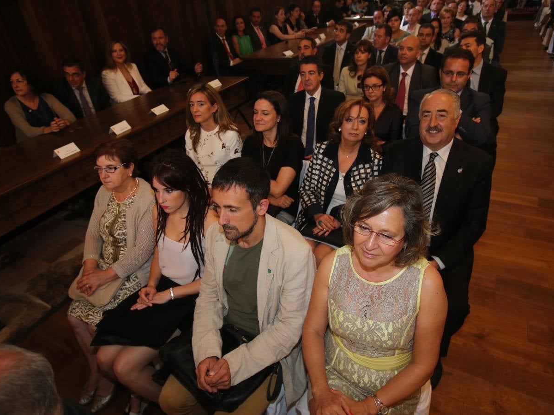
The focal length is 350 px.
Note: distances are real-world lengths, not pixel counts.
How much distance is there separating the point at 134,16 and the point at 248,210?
5.39m

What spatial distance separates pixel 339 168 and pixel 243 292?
1.11 m

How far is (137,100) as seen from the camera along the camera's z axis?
4.26m

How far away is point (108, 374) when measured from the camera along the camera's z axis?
1.83 metres

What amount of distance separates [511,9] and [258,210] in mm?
17942

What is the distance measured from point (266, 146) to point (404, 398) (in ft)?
6.05

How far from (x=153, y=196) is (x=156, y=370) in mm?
985

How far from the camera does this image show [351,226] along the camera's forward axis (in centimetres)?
140

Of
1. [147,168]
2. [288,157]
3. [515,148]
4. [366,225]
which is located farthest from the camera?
[515,148]

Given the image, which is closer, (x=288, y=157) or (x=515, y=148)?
(x=288, y=157)

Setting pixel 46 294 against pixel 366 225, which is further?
pixel 46 294

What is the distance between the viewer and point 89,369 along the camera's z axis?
2.20 m

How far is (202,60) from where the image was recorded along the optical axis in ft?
22.3

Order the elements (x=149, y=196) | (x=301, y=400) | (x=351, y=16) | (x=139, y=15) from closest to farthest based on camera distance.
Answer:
(x=301, y=400), (x=149, y=196), (x=139, y=15), (x=351, y=16)

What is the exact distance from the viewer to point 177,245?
1.90 metres

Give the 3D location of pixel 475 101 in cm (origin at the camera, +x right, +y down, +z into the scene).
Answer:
(158, -84, 281)

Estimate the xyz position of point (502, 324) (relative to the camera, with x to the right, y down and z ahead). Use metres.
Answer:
(1.43, 0.74, 2.24)

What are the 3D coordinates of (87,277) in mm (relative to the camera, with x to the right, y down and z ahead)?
(-1076, 398, 2009)

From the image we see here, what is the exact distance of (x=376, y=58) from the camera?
457 cm

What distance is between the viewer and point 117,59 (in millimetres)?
4530

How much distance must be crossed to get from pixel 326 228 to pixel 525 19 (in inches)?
658

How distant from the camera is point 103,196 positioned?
217 cm

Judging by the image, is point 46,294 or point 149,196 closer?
point 149,196
